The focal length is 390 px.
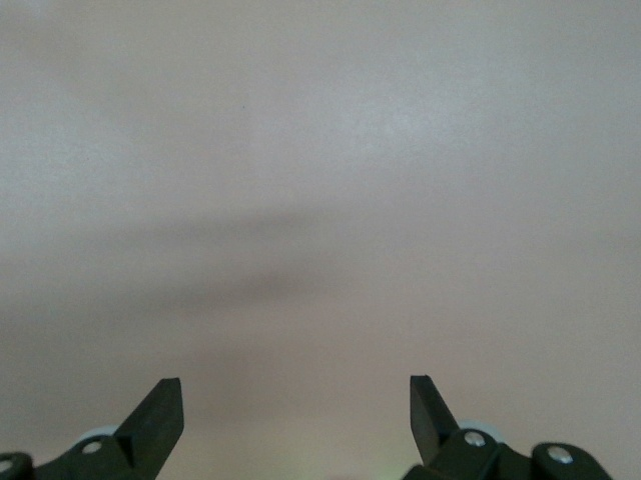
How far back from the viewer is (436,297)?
1.992 feet

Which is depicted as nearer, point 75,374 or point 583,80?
point 583,80

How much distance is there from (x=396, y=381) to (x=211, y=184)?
0.429 m

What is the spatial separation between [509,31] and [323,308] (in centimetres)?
47.9

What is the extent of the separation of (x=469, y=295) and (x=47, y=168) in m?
0.669

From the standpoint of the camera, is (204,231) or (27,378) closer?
(204,231)

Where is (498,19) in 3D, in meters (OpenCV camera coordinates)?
(0.240, -0.305, 0.525)

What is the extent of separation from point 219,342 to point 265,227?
0.203 metres

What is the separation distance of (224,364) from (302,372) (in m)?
0.128

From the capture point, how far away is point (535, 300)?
60.5 centimetres

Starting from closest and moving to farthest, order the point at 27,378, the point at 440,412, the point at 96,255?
the point at 440,412, the point at 96,255, the point at 27,378

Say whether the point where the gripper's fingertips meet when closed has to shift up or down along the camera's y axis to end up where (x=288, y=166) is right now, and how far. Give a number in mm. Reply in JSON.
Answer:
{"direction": "up", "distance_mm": 170}

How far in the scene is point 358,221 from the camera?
58.7cm

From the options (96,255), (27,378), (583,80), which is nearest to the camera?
(583,80)

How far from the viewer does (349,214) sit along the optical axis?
58.5 centimetres

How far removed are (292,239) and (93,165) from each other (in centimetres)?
31.6

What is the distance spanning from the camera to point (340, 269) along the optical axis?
603 millimetres

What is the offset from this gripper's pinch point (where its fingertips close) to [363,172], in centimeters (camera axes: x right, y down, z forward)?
(7.0, -16.2, 40.8)

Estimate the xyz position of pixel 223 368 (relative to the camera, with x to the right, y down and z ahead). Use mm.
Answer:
(-161, 207, 629)

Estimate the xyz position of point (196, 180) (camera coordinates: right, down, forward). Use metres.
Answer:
(-0.187, -0.091, 0.575)

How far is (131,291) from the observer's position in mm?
605

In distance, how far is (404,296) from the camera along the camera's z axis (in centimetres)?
60.9

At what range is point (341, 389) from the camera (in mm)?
636

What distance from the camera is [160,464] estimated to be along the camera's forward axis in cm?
13.0

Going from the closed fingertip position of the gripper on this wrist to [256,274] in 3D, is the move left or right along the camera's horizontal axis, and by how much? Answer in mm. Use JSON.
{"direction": "left", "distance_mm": 92}

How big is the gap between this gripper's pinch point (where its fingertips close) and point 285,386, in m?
0.507

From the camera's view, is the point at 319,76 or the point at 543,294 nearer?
the point at 319,76
